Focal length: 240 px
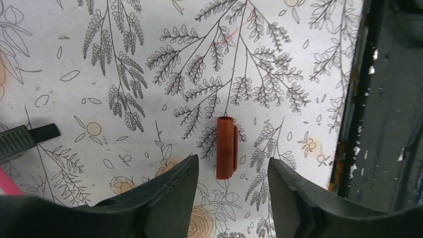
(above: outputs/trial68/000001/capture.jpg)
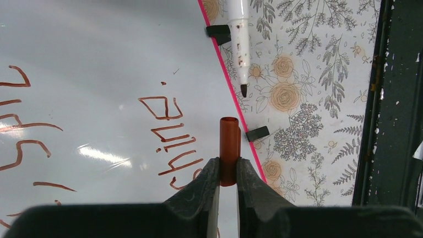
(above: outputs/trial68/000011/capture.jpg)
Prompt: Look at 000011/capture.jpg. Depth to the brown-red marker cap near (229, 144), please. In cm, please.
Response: 13.5 cm

